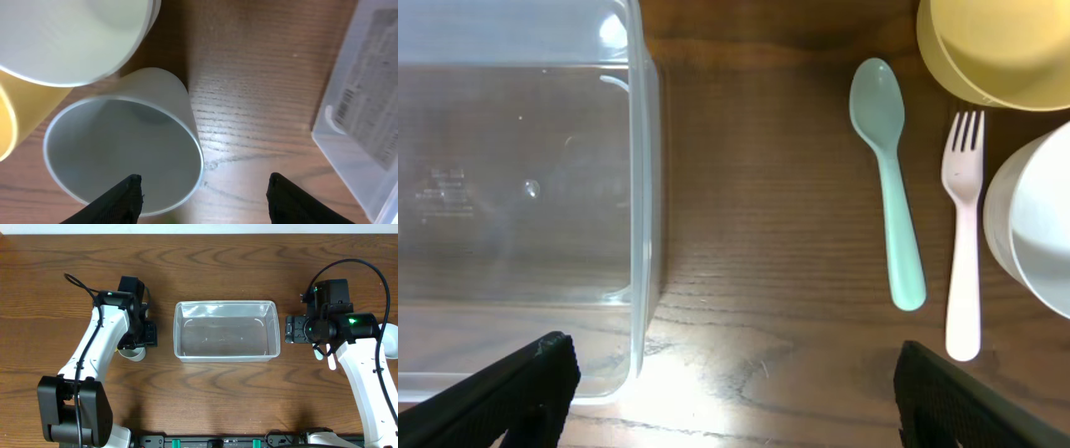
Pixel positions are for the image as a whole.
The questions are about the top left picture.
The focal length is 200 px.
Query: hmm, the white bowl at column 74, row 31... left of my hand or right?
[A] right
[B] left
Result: [B]
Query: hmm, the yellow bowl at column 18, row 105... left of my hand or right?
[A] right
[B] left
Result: [B]
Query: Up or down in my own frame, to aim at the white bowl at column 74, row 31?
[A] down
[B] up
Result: [B]
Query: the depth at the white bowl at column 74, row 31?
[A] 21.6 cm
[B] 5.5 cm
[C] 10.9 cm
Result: [C]
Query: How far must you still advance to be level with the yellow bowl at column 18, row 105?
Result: 0.6 cm
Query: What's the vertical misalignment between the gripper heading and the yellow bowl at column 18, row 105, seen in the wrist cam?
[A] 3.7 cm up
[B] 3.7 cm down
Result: [A]
